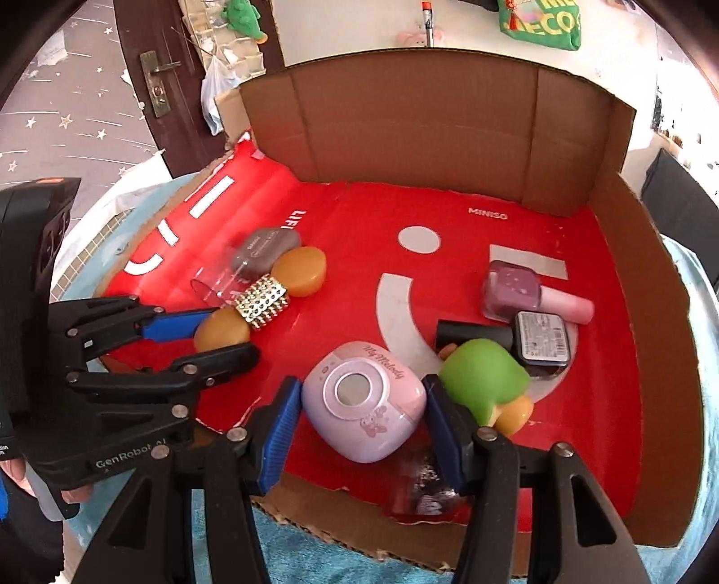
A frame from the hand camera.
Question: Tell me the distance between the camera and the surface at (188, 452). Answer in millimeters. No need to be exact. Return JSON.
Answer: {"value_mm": 67}

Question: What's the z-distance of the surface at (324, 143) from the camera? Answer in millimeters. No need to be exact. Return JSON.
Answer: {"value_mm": 237}

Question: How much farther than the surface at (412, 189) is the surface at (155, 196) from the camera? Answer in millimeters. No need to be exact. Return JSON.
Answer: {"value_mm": 162}

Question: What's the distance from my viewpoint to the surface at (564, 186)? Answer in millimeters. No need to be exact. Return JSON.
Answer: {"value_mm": 174}

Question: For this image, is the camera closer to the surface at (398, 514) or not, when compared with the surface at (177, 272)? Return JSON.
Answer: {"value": true}

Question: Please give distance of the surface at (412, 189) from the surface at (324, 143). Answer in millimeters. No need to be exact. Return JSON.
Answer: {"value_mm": 100}

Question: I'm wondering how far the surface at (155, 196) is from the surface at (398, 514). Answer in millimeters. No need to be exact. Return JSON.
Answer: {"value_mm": 616}

